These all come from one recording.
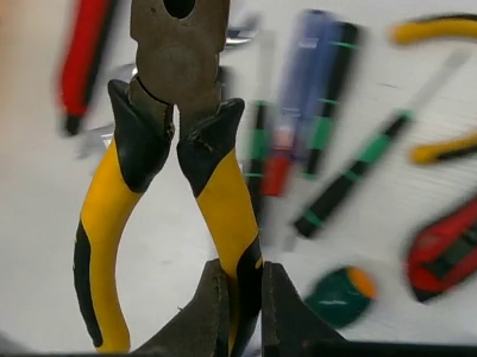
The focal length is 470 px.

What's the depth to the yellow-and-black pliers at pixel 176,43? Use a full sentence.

In camera coordinates, the yellow-and-black pliers at pixel 176,43 have a depth of 10.3 cm.

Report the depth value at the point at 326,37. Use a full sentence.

The camera is separated from the point at 326,37 by 28.9 cm.

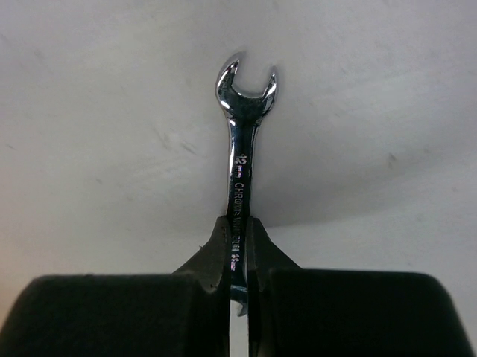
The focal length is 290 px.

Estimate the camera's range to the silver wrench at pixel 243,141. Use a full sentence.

The camera is separated from the silver wrench at pixel 243,141 by 12.4 cm.

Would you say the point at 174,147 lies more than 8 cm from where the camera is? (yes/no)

Yes.

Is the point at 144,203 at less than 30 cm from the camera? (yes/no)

Yes.

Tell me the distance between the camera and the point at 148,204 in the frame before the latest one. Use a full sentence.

Along the camera's viewing axis, the point at 148,204 in the frame before the latest one is 34.6 cm out.

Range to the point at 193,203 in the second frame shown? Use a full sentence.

The estimated depth of the point at 193,203 in the second frame shown from the camera is 14.5 cm.

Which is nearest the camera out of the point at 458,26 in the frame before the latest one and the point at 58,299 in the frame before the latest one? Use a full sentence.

Of the point at 458,26 in the frame before the latest one and the point at 58,299 in the frame before the latest one, nearest the camera position is the point at 458,26 in the frame before the latest one.

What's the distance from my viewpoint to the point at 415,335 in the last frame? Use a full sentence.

The point at 415,335 in the last frame is at a depth of 3.0 cm.

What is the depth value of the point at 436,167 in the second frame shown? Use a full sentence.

The picture puts the point at 436,167 in the second frame shown at a depth of 12.9 cm.

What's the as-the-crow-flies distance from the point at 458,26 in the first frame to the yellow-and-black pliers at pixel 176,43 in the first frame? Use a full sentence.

Measured point to point, the point at 458,26 in the first frame and the yellow-and-black pliers at pixel 176,43 in the first frame are 21.9 cm apart.

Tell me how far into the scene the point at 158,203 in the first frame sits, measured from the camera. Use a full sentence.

The distance from the camera to the point at 158,203 in the first frame is 34.2 cm.

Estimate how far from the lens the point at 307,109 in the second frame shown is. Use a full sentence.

The camera's distance to the point at 307,109 in the second frame shown comes out to 11.9 cm.

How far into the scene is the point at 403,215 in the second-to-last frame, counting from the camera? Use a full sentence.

Looking through the camera, the point at 403,215 in the second-to-last frame is about 27.7 cm away.

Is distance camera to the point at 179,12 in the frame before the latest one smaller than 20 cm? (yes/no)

Yes.

